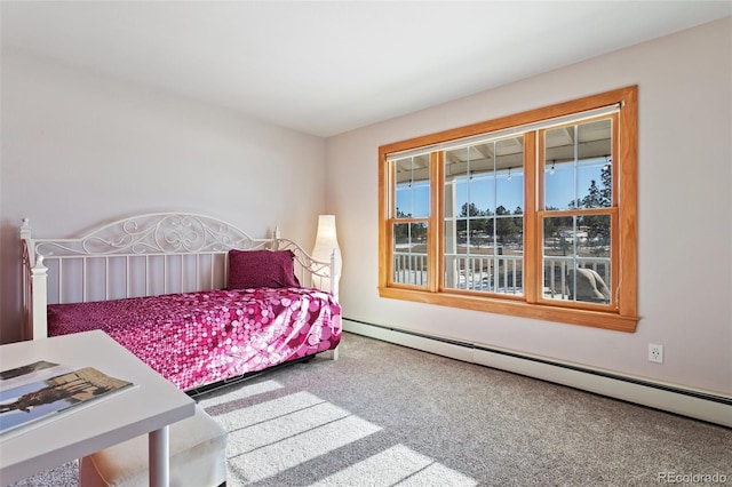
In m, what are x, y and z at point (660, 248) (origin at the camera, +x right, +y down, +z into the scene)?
(1.81, 0.03, 2.24)

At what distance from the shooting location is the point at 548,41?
2.28 meters

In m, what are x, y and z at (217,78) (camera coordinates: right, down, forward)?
(-1.14, -1.28, 2.81)

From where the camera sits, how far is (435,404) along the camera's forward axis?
2.27 meters

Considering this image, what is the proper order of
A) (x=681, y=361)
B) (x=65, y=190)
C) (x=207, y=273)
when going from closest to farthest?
(x=681, y=361), (x=65, y=190), (x=207, y=273)

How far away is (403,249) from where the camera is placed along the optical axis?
3766 millimetres

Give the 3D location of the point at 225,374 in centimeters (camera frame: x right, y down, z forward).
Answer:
(-92, 86, 239)

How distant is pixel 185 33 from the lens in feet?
7.29

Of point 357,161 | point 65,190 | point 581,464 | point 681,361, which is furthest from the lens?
point 357,161

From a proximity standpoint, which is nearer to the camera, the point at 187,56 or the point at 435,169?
the point at 187,56

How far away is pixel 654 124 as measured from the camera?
2.25 metres

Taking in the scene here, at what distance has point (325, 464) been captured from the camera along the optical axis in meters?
1.66

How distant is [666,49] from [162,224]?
378 centimetres

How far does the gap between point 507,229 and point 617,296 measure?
0.91m

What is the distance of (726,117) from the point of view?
203cm

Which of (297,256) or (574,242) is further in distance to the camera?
(297,256)

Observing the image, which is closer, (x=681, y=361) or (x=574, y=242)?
(x=681, y=361)

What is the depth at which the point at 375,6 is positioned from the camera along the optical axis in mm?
1960

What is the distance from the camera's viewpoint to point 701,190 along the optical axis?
6.91ft

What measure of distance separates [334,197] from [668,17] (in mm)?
3121

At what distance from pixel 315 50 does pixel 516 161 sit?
177cm

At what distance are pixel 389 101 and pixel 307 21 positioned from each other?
4.22 feet

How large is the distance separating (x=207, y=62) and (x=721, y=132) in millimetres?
3224
